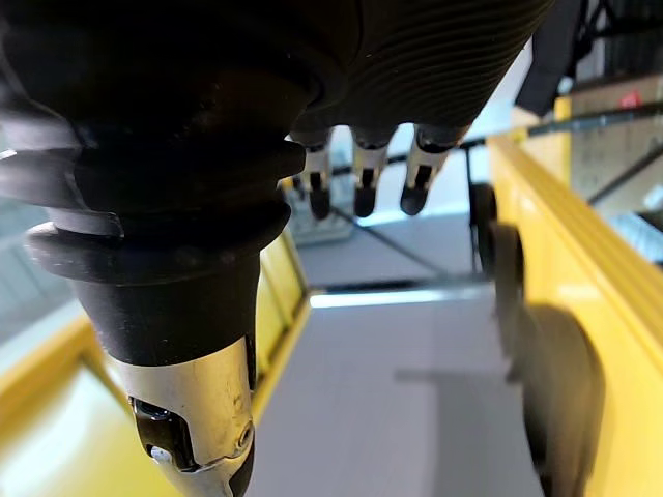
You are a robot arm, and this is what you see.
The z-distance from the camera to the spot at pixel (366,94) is 4 in.
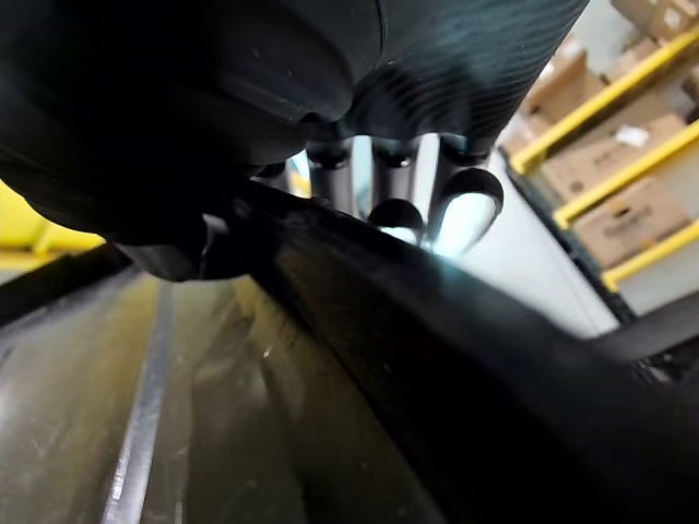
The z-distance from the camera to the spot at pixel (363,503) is 2 in.
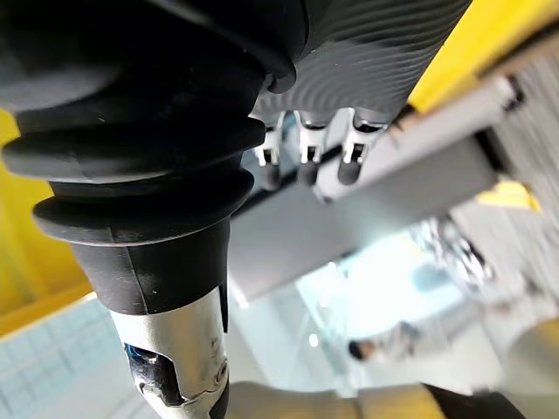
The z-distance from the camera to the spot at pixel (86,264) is 3 in.
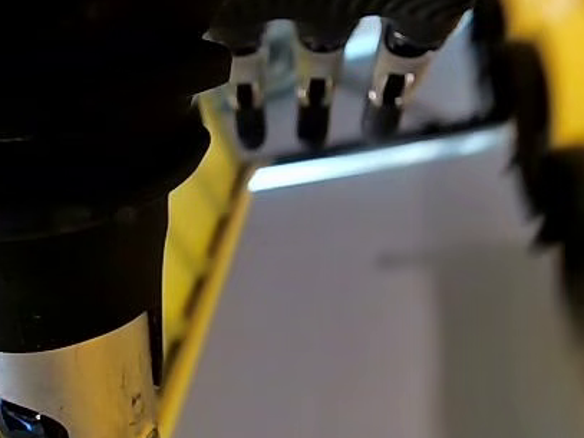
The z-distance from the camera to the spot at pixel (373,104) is 7 in.
